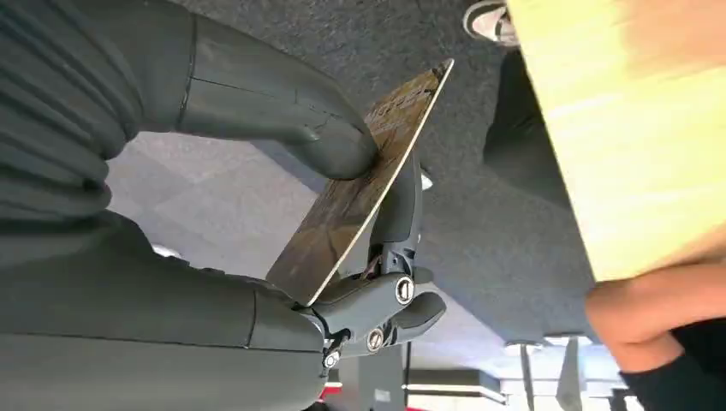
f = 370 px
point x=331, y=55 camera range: 1.13 m
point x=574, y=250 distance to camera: 1.94 m
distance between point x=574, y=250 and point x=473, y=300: 0.95 m
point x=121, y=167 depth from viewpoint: 1.83 m
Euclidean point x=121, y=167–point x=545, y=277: 2.44 m
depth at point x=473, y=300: 2.72 m
